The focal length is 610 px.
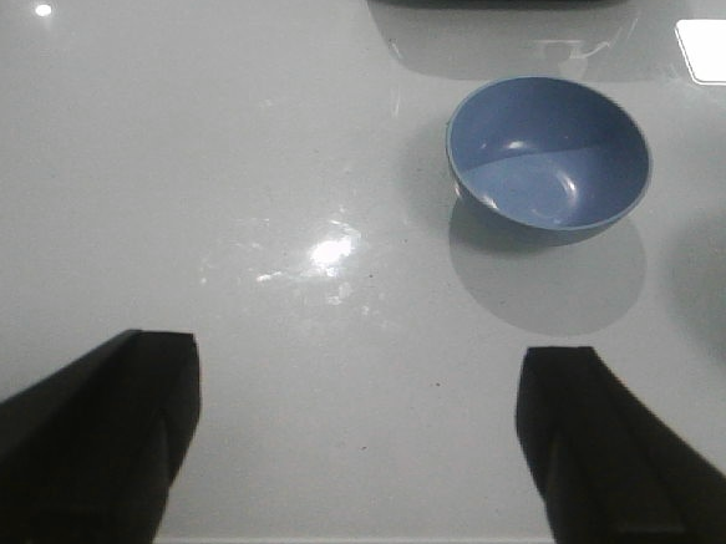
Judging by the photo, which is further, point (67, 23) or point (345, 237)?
point (67, 23)

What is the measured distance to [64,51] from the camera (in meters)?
0.526

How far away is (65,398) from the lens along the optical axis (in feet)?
0.277

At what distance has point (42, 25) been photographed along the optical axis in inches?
21.38

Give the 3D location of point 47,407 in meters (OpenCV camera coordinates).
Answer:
(-0.041, 0.018, 0.082)

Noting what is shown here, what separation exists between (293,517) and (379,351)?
0.350 ft

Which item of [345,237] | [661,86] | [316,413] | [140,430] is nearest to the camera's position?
[140,430]

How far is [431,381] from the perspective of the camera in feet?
1.248

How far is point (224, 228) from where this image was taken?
436mm

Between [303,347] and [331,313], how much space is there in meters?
0.030

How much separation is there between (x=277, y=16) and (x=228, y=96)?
0.105m

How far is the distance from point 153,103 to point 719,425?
1.515 feet

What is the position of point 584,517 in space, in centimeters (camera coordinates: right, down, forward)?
(2.9, 3.1, 8.1)

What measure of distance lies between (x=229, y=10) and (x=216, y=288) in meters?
0.288

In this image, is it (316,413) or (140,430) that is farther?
(316,413)

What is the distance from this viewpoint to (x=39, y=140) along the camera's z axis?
47.7cm

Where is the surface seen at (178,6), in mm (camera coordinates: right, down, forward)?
(-169, -244, 554)

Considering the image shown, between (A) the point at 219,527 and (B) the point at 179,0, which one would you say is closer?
(A) the point at 219,527

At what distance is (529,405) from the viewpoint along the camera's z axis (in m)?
0.104

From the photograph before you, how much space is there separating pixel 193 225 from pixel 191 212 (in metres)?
0.013

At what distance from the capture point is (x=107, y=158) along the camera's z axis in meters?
0.468

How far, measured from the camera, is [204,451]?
0.361m

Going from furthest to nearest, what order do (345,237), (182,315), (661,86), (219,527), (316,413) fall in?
(661,86) → (345,237) → (182,315) → (316,413) → (219,527)
